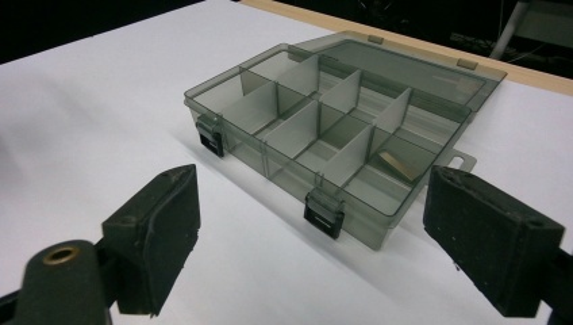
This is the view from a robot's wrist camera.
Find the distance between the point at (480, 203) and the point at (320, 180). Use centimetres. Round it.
Around 11 cm, point to point.
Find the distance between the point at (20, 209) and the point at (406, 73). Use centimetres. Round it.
Around 38 cm, point to point.
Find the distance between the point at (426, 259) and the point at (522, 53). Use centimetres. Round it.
Around 181 cm, point to point.
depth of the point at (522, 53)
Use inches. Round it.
Its depth is about 58 in.
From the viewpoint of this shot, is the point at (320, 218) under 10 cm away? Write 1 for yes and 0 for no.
0
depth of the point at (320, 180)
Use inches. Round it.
It's 7 in away.
